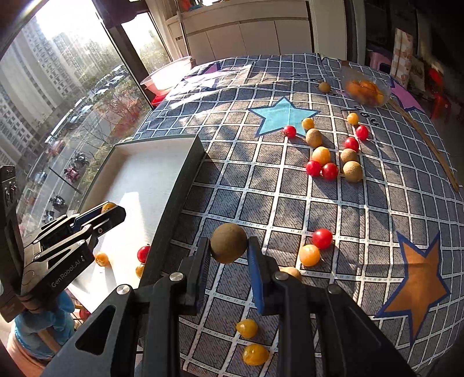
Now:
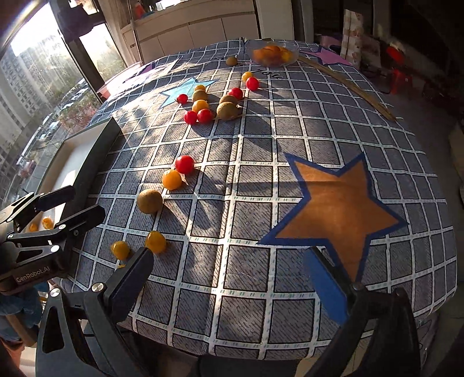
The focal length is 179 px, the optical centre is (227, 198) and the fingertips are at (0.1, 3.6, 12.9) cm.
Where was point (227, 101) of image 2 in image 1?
[355, 160]
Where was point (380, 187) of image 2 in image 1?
[443, 264]
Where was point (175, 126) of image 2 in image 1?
[292, 173]
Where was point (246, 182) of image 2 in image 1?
[373, 264]
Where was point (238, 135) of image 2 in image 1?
[363, 205]
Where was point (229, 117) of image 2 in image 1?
[356, 180]
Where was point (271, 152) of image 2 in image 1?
[388, 230]
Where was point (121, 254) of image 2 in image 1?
[252, 334]
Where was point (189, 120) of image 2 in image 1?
[312, 171]
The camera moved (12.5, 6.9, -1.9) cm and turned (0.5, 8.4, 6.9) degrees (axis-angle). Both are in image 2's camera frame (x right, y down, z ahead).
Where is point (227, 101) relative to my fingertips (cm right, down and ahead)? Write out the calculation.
Same point in image 1: (355, 160)
Lens distortion: too large to triangulate
Estimated depth ~ 22.4 cm
Right of the camera ~ 0.1 cm
Down from the camera ~ -13.6 cm
Offset = (right, down, depth) - fingertips = (0.1, -13.6, 22.4) - (0.1, 3.6, 12.9) = (0.0, -17.2, 9.5) cm
Is that point where the fingertips would close? no
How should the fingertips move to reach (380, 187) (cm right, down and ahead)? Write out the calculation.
Same point in image 1: (443, 264)
Lens distortion: too large to triangulate
Estimated depth ~ 14.3 cm
Right of the camera ~ 17.0 cm
Down from the camera ~ -1.2 cm
Offset = (right, down, depth) - fingertips = (17.0, -1.2, 14.3) - (0.1, 3.6, 12.9) = (16.9, -4.8, 1.4) cm
Is that point where the fingertips would close? no
